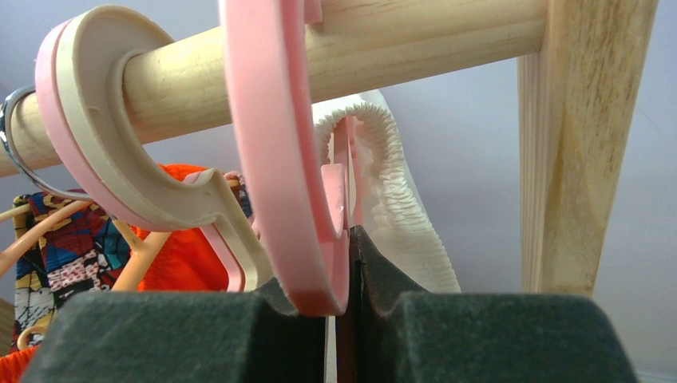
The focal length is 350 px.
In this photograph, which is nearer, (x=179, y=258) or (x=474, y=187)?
(x=179, y=258)

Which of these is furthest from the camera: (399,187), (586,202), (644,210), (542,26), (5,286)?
(5,286)

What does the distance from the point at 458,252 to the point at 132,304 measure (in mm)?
425

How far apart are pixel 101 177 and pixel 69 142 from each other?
1.1 centimetres

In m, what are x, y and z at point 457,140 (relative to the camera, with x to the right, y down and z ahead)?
(0.104, -0.053, 0.322)

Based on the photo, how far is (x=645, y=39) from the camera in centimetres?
6.5

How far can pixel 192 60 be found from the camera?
9.8cm

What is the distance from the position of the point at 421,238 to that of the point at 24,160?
16.2 centimetres

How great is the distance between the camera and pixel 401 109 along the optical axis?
0.32 m

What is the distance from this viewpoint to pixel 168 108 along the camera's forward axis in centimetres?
10.2

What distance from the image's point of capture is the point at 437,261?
6.35 inches

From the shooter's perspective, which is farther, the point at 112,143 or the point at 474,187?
the point at 474,187

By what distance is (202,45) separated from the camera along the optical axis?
9.7 centimetres

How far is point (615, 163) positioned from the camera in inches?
3.32

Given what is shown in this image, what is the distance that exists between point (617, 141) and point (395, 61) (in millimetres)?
55

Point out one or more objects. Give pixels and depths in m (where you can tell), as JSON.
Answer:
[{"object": "shorts", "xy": [390, 175], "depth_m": 0.162}, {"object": "wooden post", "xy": [583, 144], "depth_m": 0.082}, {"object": "hanger", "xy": [275, 159]}, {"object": "rod", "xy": [399, 47], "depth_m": 0.080}]

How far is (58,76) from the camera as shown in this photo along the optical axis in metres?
0.09

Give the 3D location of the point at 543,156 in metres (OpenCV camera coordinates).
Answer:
(0.053, -0.011, 0.093)
